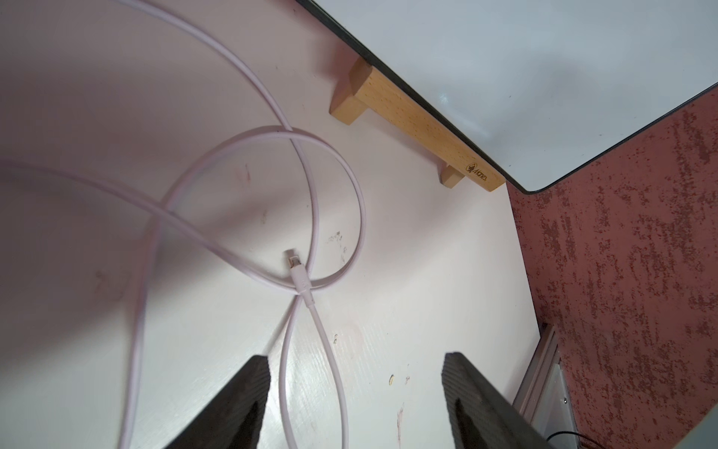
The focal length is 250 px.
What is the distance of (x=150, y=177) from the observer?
13.2 centimetres

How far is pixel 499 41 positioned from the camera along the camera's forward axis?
0.172 meters

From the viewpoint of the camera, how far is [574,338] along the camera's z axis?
48.7cm

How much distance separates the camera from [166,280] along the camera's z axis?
13.2 centimetres

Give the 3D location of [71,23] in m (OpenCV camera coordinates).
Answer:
(-0.134, -0.088, 0.118)

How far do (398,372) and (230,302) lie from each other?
0.162 metres

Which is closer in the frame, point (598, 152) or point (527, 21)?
point (527, 21)

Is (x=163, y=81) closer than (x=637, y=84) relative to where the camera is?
Yes

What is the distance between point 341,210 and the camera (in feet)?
0.676

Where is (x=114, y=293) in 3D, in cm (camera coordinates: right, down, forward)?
(-11.6, 3.2, 12.0)

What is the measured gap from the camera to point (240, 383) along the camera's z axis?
3.02 inches

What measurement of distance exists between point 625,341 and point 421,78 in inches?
22.13

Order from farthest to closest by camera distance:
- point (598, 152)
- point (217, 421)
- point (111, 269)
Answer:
1. point (598, 152)
2. point (111, 269)
3. point (217, 421)

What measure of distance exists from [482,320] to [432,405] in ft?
0.425

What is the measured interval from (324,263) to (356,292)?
0.039m

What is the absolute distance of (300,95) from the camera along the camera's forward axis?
0.627 feet

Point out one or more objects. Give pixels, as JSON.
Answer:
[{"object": "charging cable", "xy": [300, 281]}]

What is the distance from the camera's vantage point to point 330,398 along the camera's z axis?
0.610 feet
